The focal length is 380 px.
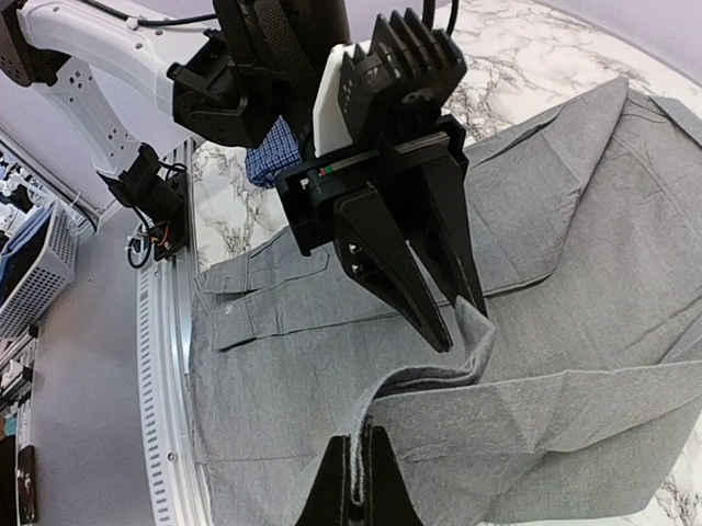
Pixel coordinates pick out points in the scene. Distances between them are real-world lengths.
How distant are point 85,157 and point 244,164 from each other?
0.402m

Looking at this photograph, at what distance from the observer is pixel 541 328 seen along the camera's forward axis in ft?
0.880

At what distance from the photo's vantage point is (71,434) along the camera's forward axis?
0.437m

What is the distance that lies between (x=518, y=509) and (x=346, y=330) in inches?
8.41

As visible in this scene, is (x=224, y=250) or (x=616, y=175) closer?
(x=616, y=175)

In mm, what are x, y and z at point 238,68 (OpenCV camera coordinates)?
(-63, -117, 205)

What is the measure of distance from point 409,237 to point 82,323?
0.622 meters

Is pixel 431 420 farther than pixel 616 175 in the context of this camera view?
No

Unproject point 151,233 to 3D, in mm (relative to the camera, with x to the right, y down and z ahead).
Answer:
(-300, -42, 545)

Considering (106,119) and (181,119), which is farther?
(106,119)

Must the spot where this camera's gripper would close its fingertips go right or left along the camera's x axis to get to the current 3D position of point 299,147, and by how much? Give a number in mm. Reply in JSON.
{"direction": "left", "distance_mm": 26}

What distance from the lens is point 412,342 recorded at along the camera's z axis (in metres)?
0.309

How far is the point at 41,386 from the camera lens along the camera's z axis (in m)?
0.537

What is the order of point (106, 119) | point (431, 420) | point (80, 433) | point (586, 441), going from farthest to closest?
point (80, 433), point (106, 119), point (586, 441), point (431, 420)

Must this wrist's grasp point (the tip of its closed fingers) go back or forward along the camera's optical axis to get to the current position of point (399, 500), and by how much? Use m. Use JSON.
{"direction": "back", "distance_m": 0.031}

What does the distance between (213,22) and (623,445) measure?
0.440m

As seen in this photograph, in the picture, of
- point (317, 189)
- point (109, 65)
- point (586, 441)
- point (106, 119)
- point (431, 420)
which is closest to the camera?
point (431, 420)

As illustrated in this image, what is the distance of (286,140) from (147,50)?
0.293 metres

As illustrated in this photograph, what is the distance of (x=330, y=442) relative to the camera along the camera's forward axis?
8.6cm

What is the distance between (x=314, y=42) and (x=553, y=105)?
0.350m

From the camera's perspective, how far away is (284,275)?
15.69 inches

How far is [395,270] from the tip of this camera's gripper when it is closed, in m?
0.084

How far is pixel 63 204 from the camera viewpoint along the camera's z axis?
0.692m

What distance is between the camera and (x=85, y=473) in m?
0.387

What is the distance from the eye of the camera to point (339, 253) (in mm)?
197

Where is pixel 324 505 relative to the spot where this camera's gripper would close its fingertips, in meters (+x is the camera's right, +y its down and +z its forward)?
(-0.005, -0.005, -0.031)

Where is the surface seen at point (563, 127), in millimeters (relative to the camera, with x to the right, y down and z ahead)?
(225, -135, 324)
